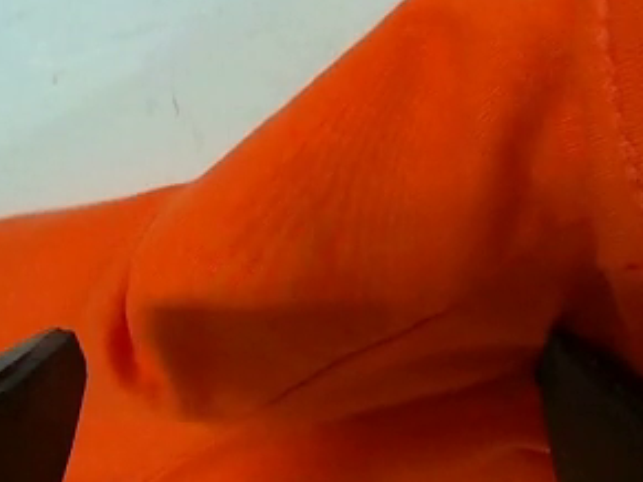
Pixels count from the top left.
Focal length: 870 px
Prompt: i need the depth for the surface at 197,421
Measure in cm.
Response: Estimated at 17.1 centimeters.

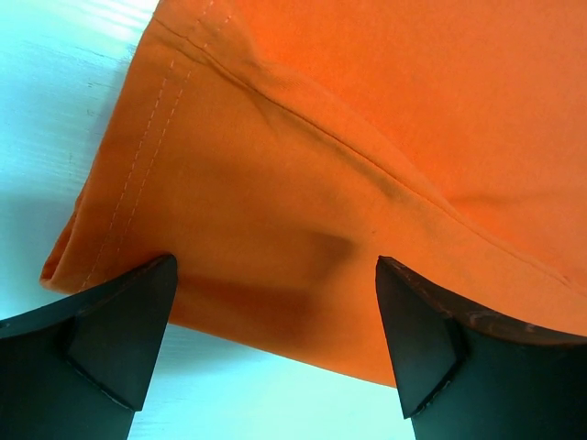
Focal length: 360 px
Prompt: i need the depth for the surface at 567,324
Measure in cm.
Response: Estimated at 24.5 centimeters.

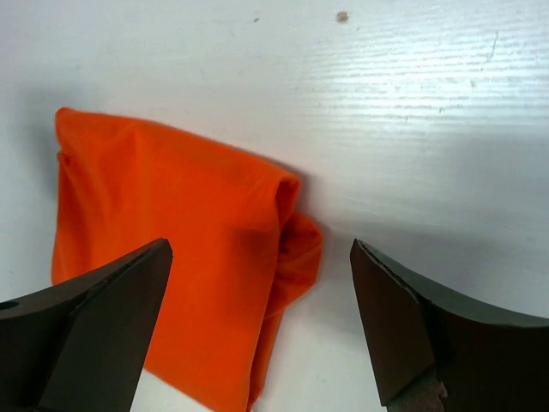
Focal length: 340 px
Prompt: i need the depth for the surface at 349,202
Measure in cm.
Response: Estimated at 19.9 centimeters.

